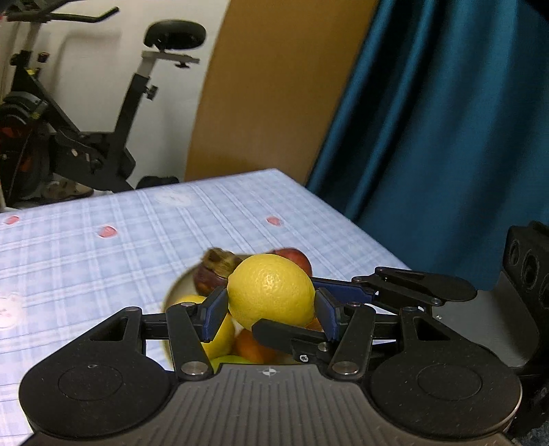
If I'm looking through this camera, how far away is pixel (242, 247)?
348 millimeters.

what depth is pixel (439, 179) at
414 millimeters.

Is the camera more than 270 millimeters away from pixel (284, 301)? Return a boolean.
False

distance pixel (152, 235) and pixel (242, 247)
122 millimeters.

